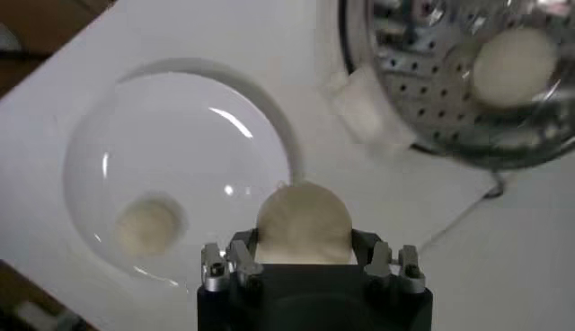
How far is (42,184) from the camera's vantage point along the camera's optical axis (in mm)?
413

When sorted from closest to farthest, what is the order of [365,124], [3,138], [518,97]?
[365,124] → [518,97] → [3,138]

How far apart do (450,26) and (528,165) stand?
16.0cm

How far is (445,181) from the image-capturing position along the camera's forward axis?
1.690ft

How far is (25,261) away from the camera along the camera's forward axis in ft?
1.42

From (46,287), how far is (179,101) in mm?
348

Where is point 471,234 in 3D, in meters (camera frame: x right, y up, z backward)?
(0.323, -0.117, -0.530)

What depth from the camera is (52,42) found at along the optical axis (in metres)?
0.95

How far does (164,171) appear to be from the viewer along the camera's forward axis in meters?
0.43

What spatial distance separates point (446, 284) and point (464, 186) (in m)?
0.18

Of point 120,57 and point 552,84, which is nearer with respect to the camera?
point 552,84

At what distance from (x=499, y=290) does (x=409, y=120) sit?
516mm

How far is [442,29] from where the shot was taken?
309mm

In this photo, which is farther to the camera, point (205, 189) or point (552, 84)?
point (205, 189)

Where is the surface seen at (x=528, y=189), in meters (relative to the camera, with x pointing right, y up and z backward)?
(0.425, -0.036, -0.527)

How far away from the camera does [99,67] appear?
0.39 meters

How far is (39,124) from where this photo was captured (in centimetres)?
39.5

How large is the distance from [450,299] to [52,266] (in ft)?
2.18

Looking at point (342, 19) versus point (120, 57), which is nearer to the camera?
point (342, 19)

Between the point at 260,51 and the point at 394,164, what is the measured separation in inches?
10.89

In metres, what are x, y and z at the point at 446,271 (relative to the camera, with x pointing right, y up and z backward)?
(0.279, -0.182, -0.529)

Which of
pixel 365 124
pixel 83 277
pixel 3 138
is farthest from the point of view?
pixel 83 277

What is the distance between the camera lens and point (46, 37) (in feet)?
3.10
